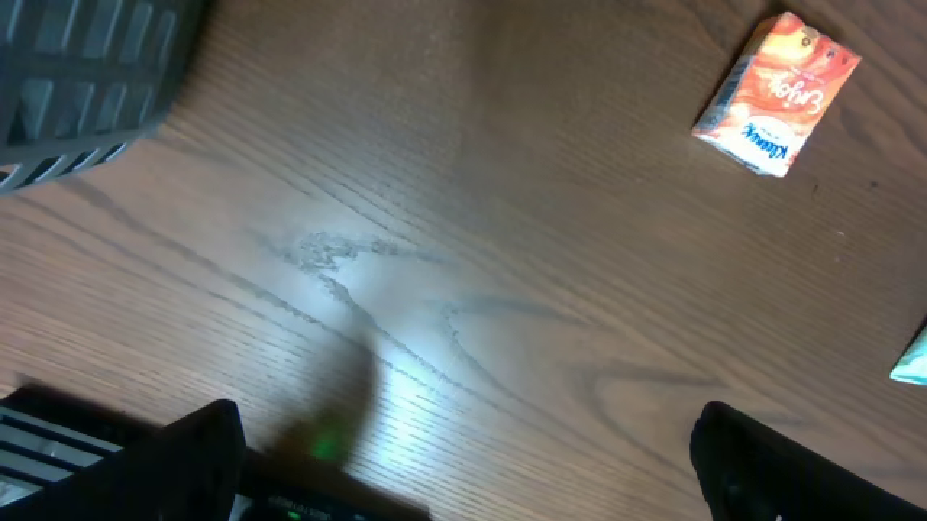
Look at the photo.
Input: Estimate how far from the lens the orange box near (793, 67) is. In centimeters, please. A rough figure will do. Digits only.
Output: 25
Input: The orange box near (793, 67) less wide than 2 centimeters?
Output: No.
